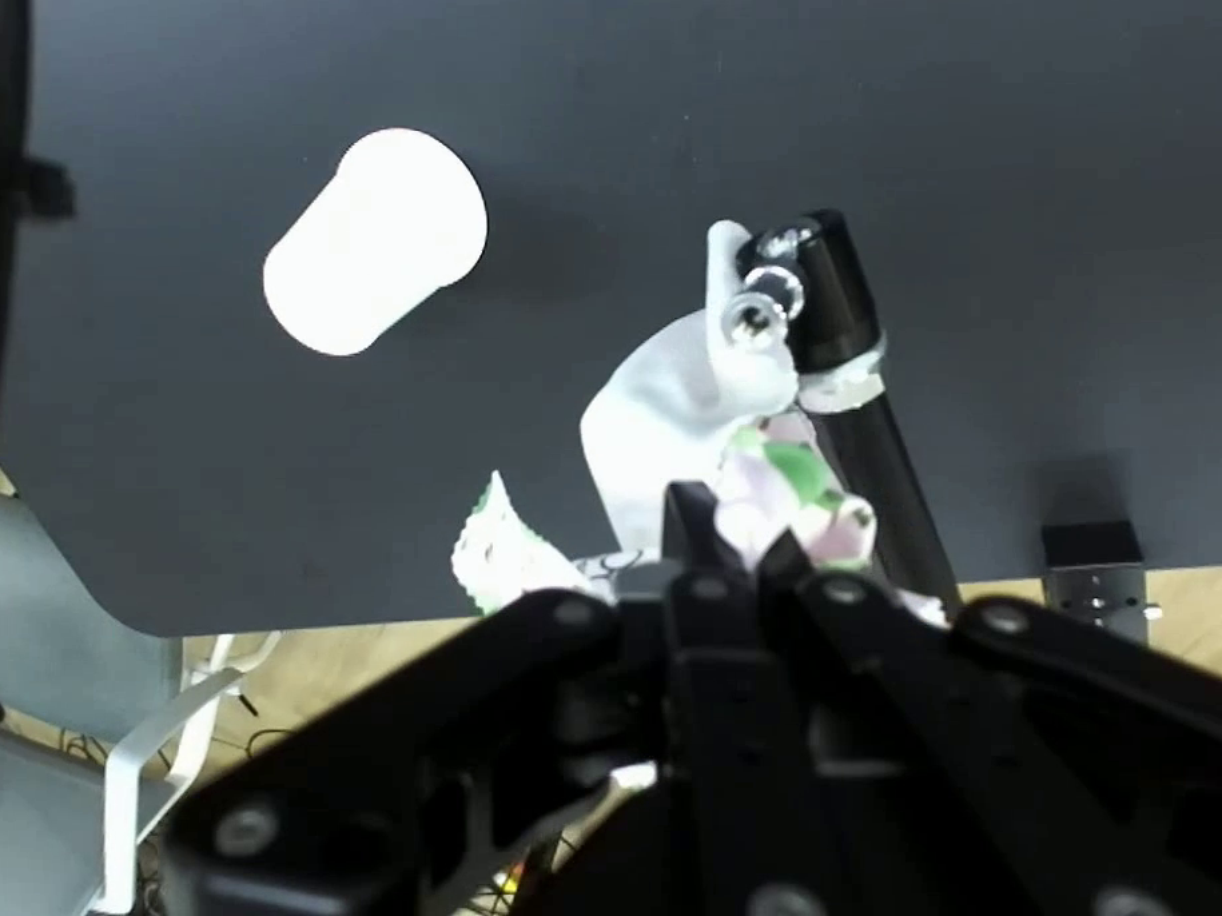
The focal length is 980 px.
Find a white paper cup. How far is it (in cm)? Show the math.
Location: (385, 239)
Edge pixels: (320, 192), (425, 298)
Size in pixels = sqrt((425 - 320)**2 + (298 - 192)**2) = 149 px
Actual size ~ 7.3 cm
Depth = focal length * actual size / size in pixels = 980 * 7.3 / 149 = 48.0 cm
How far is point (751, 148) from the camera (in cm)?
47.7
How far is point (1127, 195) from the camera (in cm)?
44.5
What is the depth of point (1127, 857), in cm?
7.5
